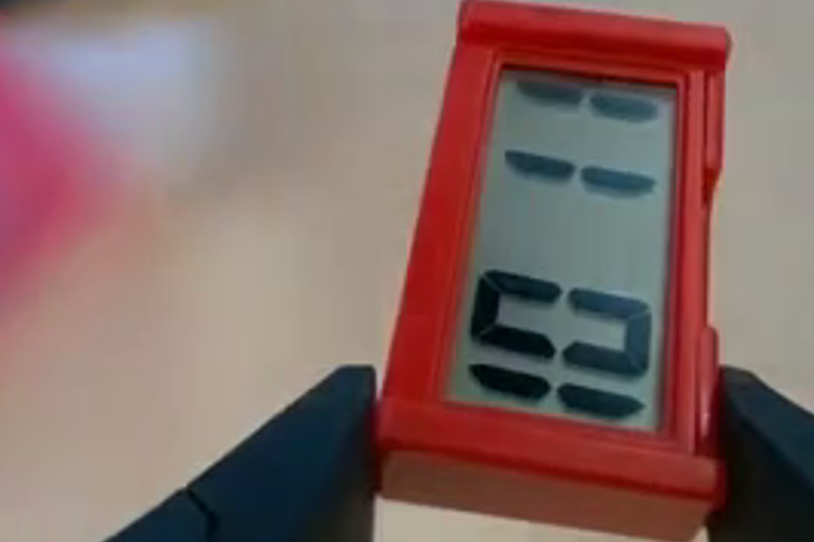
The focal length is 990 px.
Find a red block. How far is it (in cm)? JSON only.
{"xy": [567, 261], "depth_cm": 11.1}
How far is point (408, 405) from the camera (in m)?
0.099
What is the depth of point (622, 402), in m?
0.101
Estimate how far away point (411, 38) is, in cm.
34.6
